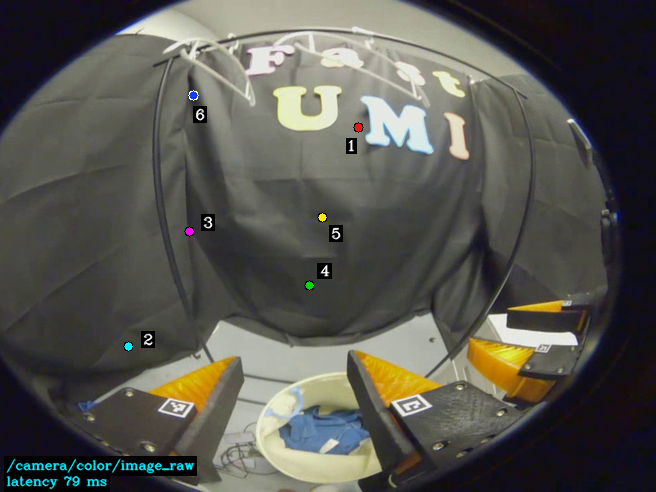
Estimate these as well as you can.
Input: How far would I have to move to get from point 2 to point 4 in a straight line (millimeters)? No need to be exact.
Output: about 1106 mm
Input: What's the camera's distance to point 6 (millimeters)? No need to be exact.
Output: about 697 mm
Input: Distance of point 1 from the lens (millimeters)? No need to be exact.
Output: about 828 mm
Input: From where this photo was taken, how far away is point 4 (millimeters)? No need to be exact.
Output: about 1087 mm
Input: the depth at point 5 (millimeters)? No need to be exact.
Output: about 923 mm
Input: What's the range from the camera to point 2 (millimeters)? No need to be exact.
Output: about 677 mm
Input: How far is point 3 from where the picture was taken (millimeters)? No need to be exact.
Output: about 915 mm
